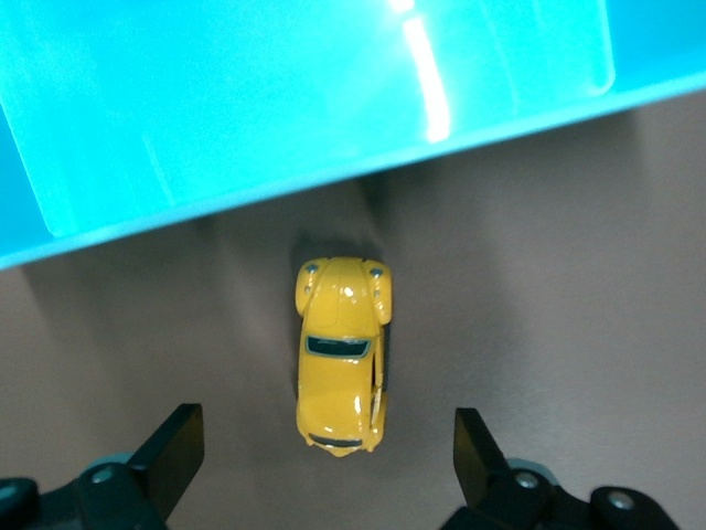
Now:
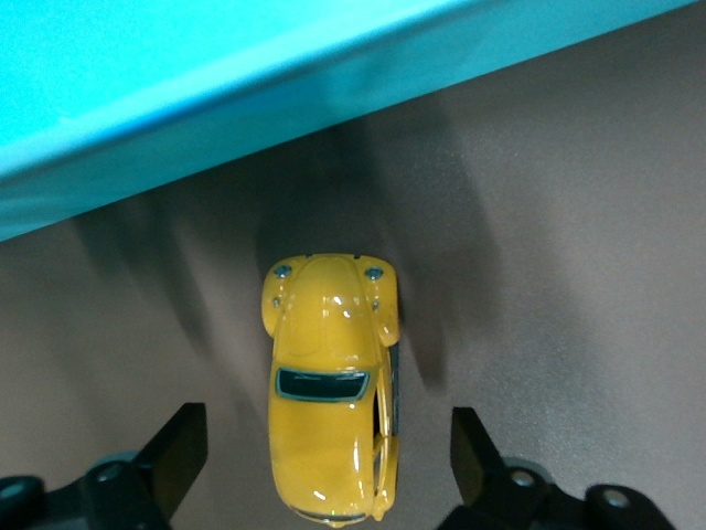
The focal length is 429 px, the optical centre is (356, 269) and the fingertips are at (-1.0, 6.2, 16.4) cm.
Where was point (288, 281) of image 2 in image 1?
[316, 275]
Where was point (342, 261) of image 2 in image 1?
[354, 263]
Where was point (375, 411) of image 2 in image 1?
[373, 367]
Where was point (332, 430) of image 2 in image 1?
[342, 378]
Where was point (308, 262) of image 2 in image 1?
[329, 262]
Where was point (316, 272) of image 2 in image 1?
[335, 269]
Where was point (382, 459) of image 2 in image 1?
[375, 405]
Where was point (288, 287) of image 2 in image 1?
[316, 279]
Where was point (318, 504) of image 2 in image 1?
[326, 434]
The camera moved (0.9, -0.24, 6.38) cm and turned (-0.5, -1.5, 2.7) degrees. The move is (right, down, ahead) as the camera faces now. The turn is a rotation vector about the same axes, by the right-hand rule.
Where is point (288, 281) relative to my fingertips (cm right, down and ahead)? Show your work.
Same point in image 1: (316, 275)
Lens distortion: small
Without the rotation = (316, 275) rotated by (0.5, 1.5, -2.7) degrees = (328, 273)
Parallax in x = 328 - 288 = 40 px
Pixels from centre = 328 - 356 = -28 px
Depth = (focal length × move right - pixels from centre × move ahead) / parallax = (429 × 0.9 - (-28) × 6.38) / 40 = (386.1 - (-178.64)) / 40 = 564.74 / 40 = 14.1 cm
Right of the camera = (x - centre x) × depth / focal length = (288 - 356) × 14.1 / 429 = -2.2 cm
Down from the camera = (y - centre y) × depth / focal length = (281 - 269) × 14.1 / 429 = 0.4 cm
Offset = (right, down, depth) - fingertips = (-2.2, 0.4, 14.1) - (-1.0, 6.2, 16.4) = (-1.2, -5.8, -2.3) cm
Between the fingers? no
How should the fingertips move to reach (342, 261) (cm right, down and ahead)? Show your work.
Same point in image 1: (354, 263)
Lens distortion: small
Without the rotation = (354, 263) rotated by (0.5, 1.5, -2.7) degrees = (365, 259)
Parallax in x = 365 - 342 = 23 px
Pixels from centre = 365 - 356 = 9 px
Depth = (focal length × move right - pixels from centre × move ahead) / parallax = (429 × 0.9 - 9 × 6.38) / 23 = (386.1 - 57.42) / 23 = 328.68 / 23 = 14.3 cm
Right of the camera = (x - centre x) × depth / focal length = (342 - 356) × 14.3 / 429 = -0.5 cm
Down from the camera = (y - centre y) × depth / focal length = (261 - 269) × 14.3 / 429 = -0.3 cm
Offset = (right, down, depth) - fingertips = (-0.5, -0.3, 14.3) - (-1.0, 6.2, 16.4) = (0.5, -6.5, -2.1) cm
Between the fingers? no
